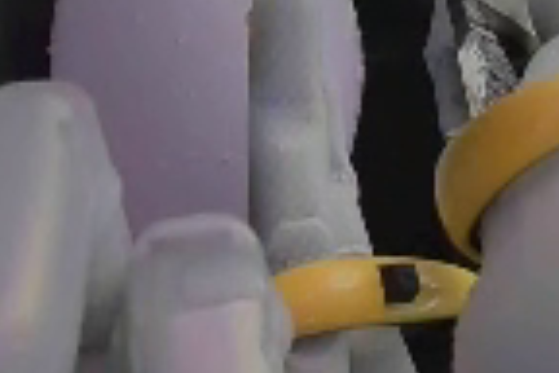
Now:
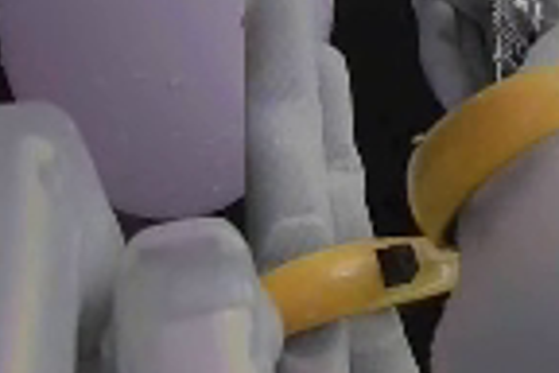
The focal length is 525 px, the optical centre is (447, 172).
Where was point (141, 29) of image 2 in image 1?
[192, 112]
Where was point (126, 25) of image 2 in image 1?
[178, 110]
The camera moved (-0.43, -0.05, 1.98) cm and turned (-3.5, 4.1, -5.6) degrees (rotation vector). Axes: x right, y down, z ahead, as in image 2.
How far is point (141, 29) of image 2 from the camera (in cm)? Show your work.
Match in image 1: (192, 112)
Lens distortion: too large to triangulate
Estimated depth ≈ 16.0 cm
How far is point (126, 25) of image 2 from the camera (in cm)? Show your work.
Match in image 1: (178, 110)
Lens distortion: too large to triangulate
Estimated depth ≈ 15.7 cm
